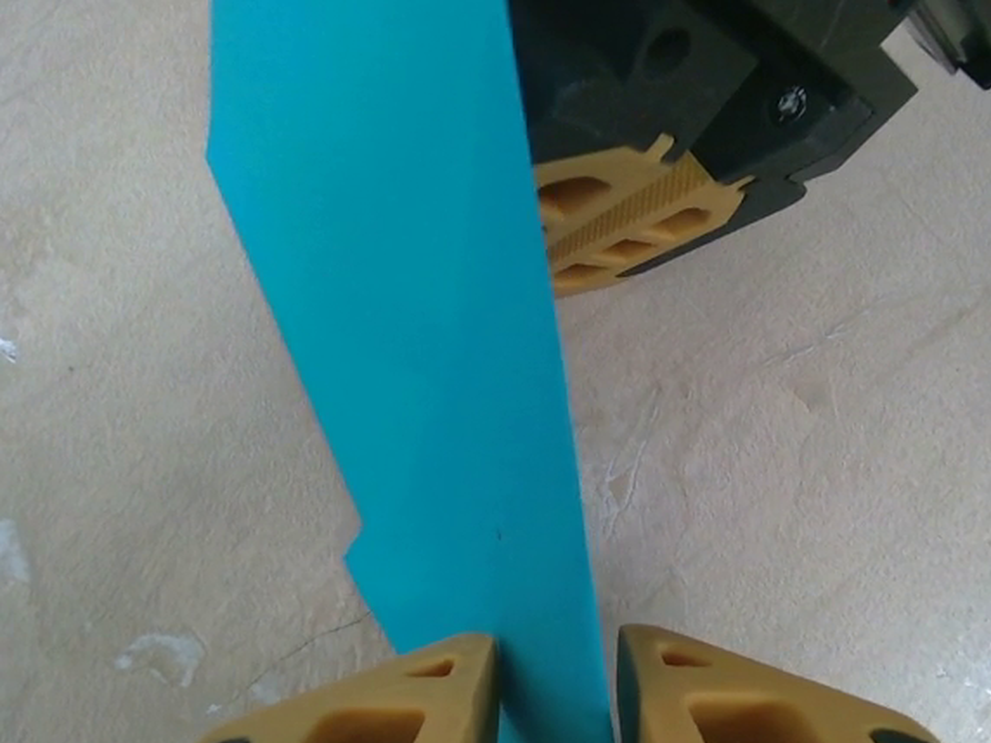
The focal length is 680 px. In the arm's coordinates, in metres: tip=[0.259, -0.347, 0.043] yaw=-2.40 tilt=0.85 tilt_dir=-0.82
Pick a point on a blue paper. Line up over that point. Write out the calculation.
Blue paper: at (368, 151)
Spot straight below the gripper: (553, 657)
Error right in the image ≈ -0.026 m
Error up in the image ≈ 0.065 m
Image right, in the arm's axes = (cos(yaw), sin(yaw)) = (cos(-2.40), sin(-2.40)) = (-0.737, -0.675)
Image up, in the arm's axes = (-sin(yaw), cos(yaw)) = (0.675, -0.737)
Move = error right × image right + error up × image up = -0.026 × (-0.737, -0.675) + 0.065 × (0.675, -0.737) = (0.063, -0.030) m
New position = tip + move = (0.259, -0.347) + (0.063, -0.030) = (0.322, -0.377) m
Length of the move = √(0.063² + (-0.030)²) = 0.070 m
Lined up already (within 0.02 m)? 0.070 ≥ 0.02, so no
